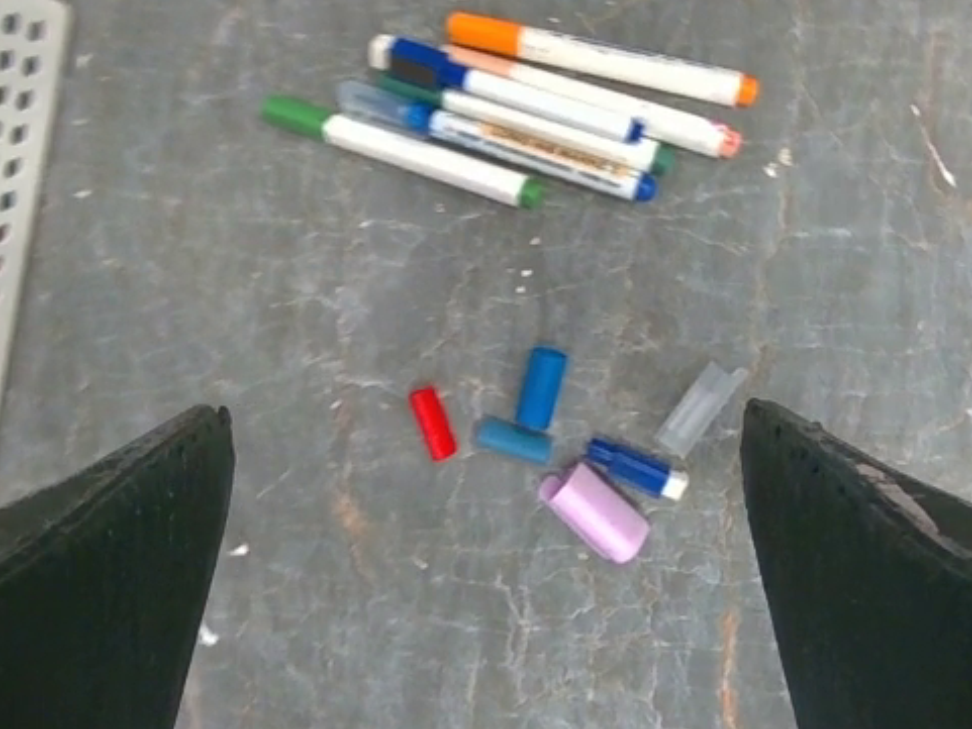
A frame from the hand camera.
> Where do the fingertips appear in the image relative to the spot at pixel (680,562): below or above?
Above.
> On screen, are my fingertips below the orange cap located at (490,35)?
Yes.
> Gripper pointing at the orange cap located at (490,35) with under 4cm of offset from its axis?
No.
